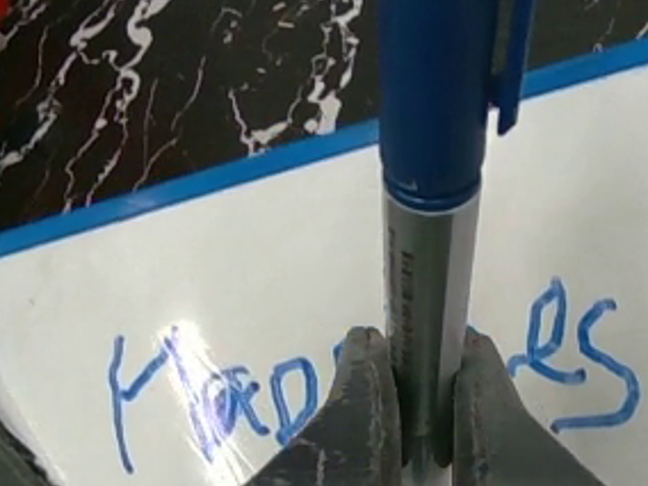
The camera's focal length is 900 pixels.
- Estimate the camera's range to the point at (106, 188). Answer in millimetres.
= 480
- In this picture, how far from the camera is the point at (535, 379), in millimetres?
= 189
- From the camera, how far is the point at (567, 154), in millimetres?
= 185
